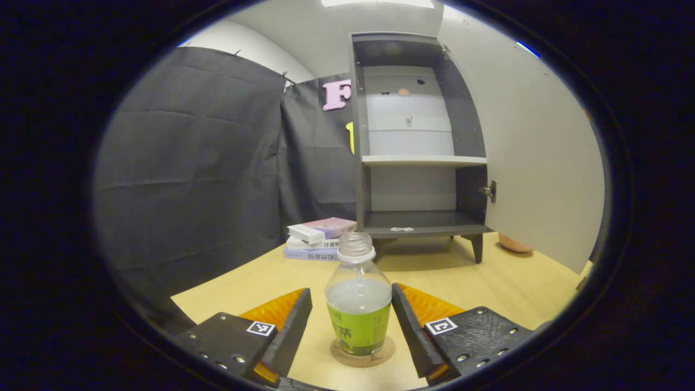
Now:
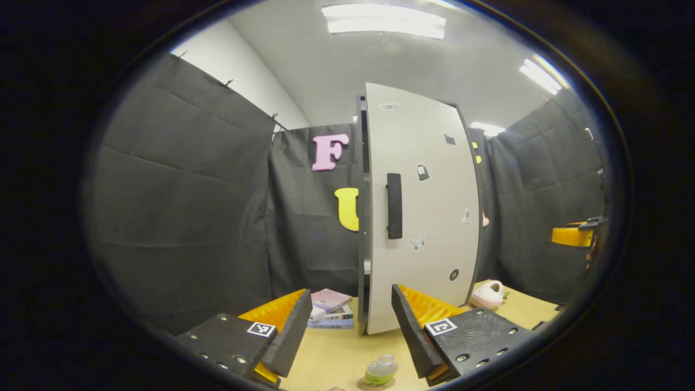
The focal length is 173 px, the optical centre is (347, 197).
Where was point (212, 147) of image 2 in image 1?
[223, 95]
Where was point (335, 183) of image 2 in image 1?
[346, 119]
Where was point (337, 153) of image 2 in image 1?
[346, 94]
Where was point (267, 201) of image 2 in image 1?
[280, 141]
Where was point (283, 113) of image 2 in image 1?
[292, 71]
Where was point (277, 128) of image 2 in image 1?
[288, 83]
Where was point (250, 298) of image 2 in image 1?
[258, 239]
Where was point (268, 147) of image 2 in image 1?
[280, 97]
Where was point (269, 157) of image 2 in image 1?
[281, 105]
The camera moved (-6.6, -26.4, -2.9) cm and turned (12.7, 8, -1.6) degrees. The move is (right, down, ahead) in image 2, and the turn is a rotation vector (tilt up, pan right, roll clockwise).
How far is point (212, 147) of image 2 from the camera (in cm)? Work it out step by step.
In image 1: (223, 95)
Lens distortion: too large to triangulate
Depth ≈ 76.5 cm
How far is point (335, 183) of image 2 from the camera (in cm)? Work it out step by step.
In image 1: (346, 119)
Lens distortion: too large to triangulate
Depth ≈ 126.4 cm
